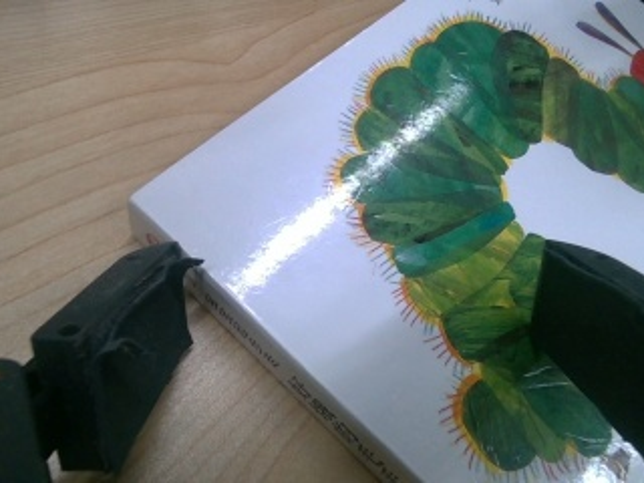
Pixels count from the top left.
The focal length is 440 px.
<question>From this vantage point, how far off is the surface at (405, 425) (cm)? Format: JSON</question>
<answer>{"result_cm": 7.9}</answer>
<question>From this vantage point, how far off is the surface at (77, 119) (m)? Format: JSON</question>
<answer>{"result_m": 0.122}</answer>
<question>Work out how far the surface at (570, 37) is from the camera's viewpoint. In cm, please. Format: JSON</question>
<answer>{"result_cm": 15.1}</answer>
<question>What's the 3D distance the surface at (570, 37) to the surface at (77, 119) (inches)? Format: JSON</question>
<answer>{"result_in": 6.4}</answer>
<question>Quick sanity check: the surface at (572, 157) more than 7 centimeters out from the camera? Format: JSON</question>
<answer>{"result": true}</answer>
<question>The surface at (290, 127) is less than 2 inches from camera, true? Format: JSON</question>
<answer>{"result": false}</answer>
